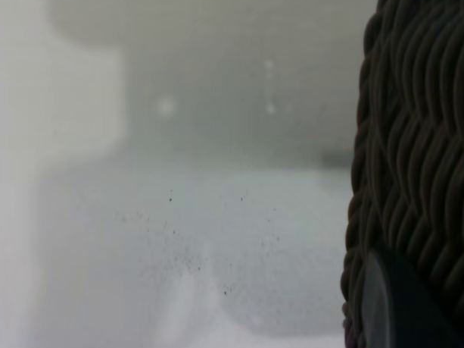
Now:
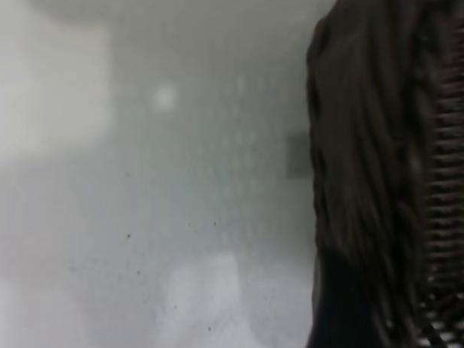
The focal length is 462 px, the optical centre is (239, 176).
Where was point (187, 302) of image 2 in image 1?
[206, 271]
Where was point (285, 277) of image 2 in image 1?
[291, 261]
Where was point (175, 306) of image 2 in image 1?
[196, 273]
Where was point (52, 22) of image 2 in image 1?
[135, 23]
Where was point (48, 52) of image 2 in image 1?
[128, 46]
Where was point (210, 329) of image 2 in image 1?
[221, 298]
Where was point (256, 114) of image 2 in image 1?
[283, 116]
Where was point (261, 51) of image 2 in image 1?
[293, 66]
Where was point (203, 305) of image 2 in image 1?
[219, 275]
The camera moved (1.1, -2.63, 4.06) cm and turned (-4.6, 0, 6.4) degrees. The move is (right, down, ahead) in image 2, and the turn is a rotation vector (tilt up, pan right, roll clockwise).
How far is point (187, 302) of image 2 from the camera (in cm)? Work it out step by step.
Match in image 1: (206, 271)
Lens distortion: small
Corrected for the turn = (206, 271) rotated by (4.6, 0, -6.4) degrees = (215, 236)
Disparity in y = 236 - 302 = -66 px
Pixels from centre = 236 - 176 = 60 px
Depth = (focal length * move down - pixels from centre * move ahead) / disparity = (462 * (-2.63) - 60 * 4.06) / (-66) = (-1215.06 - 243.6) / (-66) = -1458.66 / (-66) = 22.1 cm
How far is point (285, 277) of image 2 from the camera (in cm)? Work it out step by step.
Match in image 1: (291, 261)
Lens distortion: small
Corrected for the turn = (291, 261) rotated by (4.6, 0, -6.4) degrees = (297, 217)
Disparity in y = 217 - 277 = -60 px
Pixels from centre = 217 - 176 = 41 px
Depth = (focal length * move down - pixels from centre * move ahead) / disparity = (462 * (-2.63) - 41 * 4.06) / (-60) = (-1215.06 - 166.46) / (-60) = -1381.52 / (-60) = 23.0 cm
